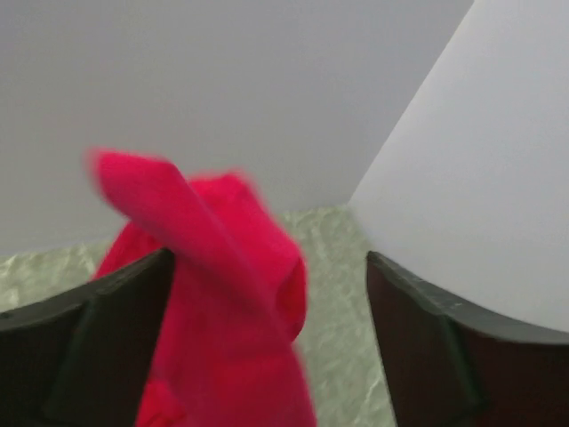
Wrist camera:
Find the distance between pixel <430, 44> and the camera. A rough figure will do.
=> 0.62 m
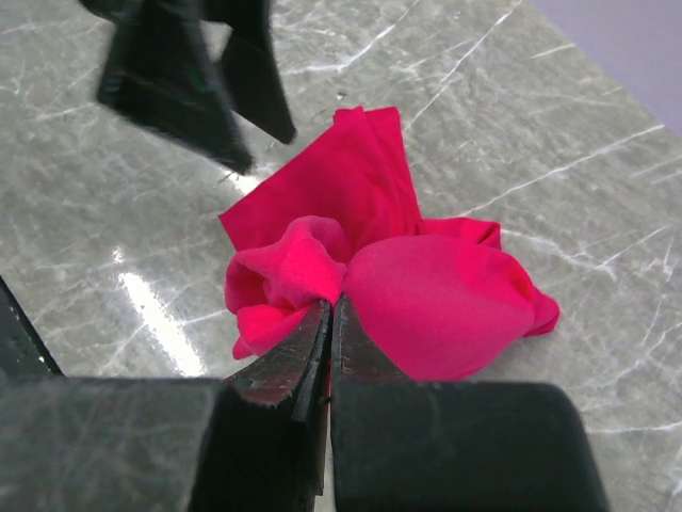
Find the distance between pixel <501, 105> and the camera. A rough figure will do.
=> 0.51 m
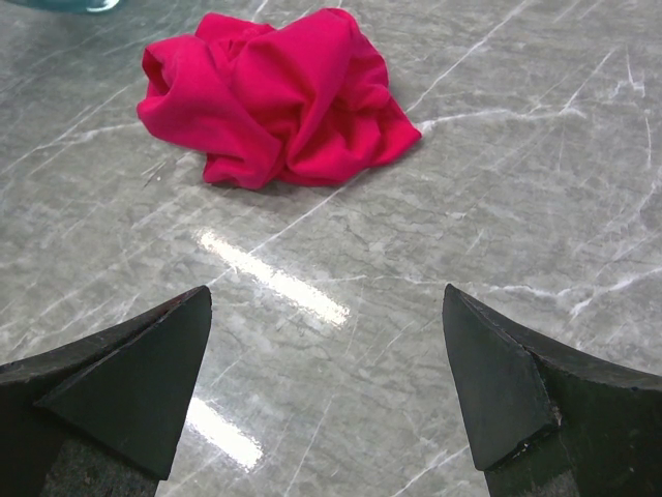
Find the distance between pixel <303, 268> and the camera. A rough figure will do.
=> 0.37 m
